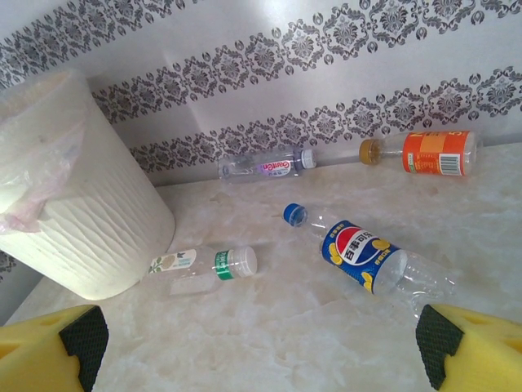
### What is the depth value of the blue-labelled bottle located at (388, 269)?
1. 0.55 meters 2. 0.19 meters 3. 0.33 meters 4. 0.12 meters
3. 0.33 meters

### Is the blue-labelled bottle located at (388, 269) right of the gripper or left of it?
1. left 2. right
2. right

